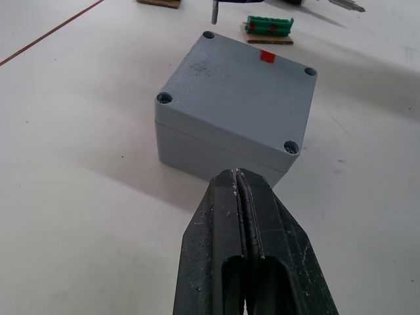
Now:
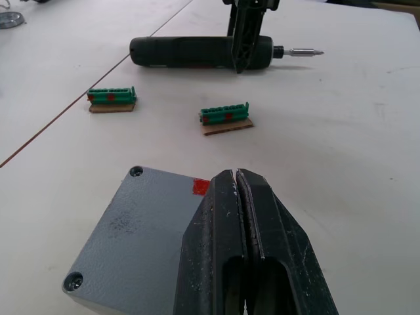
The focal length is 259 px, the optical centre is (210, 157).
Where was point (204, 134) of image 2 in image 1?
[247, 41]
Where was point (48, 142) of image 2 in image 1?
[96, 20]
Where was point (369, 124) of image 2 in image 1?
[397, 63]
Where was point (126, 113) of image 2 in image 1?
[172, 9]
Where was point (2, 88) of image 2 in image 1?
out of view
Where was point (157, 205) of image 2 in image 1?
[230, 61]
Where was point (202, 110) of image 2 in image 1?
[249, 17]
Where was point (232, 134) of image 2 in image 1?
[273, 47]
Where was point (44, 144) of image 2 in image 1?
[92, 21]
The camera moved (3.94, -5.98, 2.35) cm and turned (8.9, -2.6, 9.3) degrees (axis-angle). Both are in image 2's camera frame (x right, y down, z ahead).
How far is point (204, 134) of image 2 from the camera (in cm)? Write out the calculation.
Same point in image 1: (247, 41)
Lens distortion: small
Corrected for the turn = (247, 41) rotated by (-8.9, 2.6, -9.3) degrees = (241, 81)
Disparity in y = 81 - 134 = -53 px
Pixels from centre = 81 - 157 = -76 px
Depth = (focal length * move down - pixels from centre * move ahead) / disparity = (259 * (-5.98) - (-76) * 2.35) / (-53) = (-1548.82 - (-178.6)) / (-53) = -1370.22 / (-53) = 25.9 cm
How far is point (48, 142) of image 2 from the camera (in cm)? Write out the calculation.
Same point in image 1: (96, 20)
Lens distortion: small
Corrected for the turn = (96, 20) rotated by (-8.9, 2.6, -9.3) degrees = (100, 87)
Disparity in y = 87 - 142 = -55 px
Pixels from centre = 87 - 157 = -70 px
Depth = (focal length * move down - pixels from centre * move ahead) / disparity = (259 * (-5.98) - (-70) * 2.35) / (-55) = (-1548.82 - (-164.5)) / (-55) = -1384.32 / (-55) = 25.2 cm
